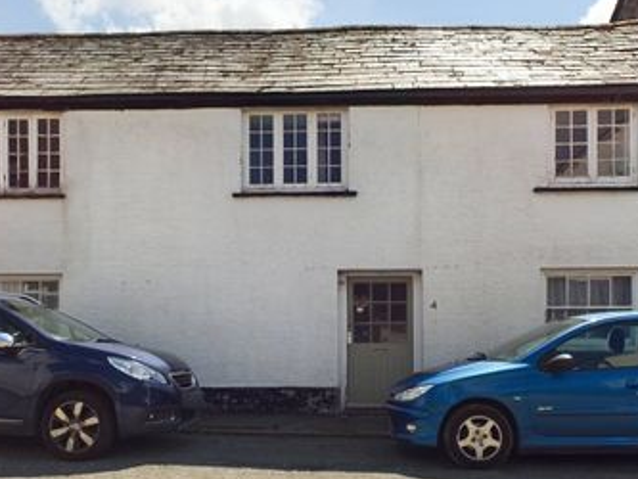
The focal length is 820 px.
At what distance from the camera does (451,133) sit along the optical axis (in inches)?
438

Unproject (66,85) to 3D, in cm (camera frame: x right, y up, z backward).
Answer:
(-363, 222, -1178)

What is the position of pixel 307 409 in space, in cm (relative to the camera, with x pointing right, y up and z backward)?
(-15, -225, -1103)

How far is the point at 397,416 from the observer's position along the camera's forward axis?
824cm

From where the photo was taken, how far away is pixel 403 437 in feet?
26.6

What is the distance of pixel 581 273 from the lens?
11.1 m

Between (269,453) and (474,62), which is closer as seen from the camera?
(269,453)

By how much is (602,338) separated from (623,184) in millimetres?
3695

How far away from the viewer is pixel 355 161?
11.2 meters

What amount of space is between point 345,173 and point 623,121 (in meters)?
3.88

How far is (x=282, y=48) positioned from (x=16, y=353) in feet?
22.7

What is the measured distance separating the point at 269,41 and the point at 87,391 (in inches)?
289

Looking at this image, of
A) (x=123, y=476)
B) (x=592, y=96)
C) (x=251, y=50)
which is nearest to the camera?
(x=123, y=476)

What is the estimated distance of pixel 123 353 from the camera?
27.3ft

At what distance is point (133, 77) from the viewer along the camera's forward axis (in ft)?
39.4

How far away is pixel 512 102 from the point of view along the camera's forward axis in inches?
437

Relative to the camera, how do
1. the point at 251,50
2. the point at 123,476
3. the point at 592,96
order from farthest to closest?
the point at 251,50 > the point at 592,96 > the point at 123,476

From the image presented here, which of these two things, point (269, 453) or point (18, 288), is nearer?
point (269, 453)

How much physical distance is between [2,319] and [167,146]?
3.80m

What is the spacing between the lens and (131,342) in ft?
36.7

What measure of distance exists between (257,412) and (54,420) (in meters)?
3.51

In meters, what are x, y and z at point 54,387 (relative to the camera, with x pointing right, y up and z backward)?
(-2.58, -1.45, -8.08)
